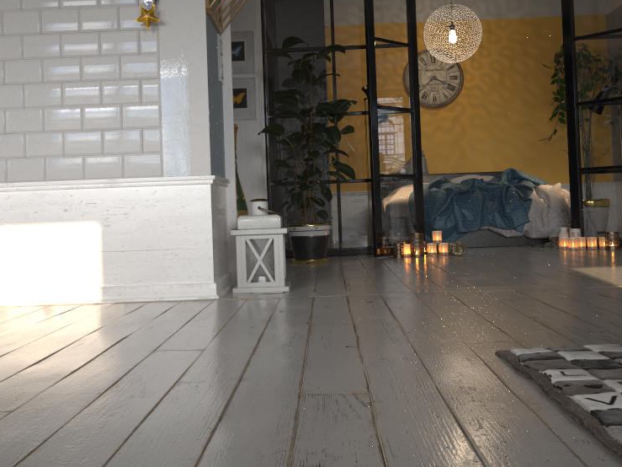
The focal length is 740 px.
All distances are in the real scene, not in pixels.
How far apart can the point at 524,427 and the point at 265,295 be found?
7.70 ft

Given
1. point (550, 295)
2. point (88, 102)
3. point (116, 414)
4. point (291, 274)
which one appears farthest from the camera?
point (291, 274)

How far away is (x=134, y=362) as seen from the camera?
2.15 meters

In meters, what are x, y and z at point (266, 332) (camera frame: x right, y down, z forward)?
(-0.15, 0.34, 2.59)

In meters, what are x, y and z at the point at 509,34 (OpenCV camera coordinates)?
(2.41, -2.41, 8.92)

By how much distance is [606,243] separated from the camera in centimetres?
594

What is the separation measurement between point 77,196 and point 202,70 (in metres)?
0.87

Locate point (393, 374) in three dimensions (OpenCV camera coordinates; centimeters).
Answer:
(21, 35, 188)

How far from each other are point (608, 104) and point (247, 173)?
3032 mm

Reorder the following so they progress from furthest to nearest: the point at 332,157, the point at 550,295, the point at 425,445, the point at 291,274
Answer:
the point at 332,157 → the point at 291,274 → the point at 550,295 → the point at 425,445

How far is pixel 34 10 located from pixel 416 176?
358cm

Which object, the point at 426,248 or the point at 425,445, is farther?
the point at 426,248

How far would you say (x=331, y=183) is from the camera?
6374mm

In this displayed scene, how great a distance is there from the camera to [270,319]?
9.45 feet

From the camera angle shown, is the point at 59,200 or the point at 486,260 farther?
the point at 486,260

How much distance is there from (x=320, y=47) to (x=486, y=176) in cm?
280

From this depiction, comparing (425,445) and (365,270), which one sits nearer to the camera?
(425,445)

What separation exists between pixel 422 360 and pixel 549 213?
5.07 metres

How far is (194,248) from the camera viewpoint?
362cm

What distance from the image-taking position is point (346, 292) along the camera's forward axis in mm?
3649

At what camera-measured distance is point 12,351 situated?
2413 millimetres

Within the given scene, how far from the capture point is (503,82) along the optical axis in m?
8.94

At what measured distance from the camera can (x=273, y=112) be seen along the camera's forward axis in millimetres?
6368
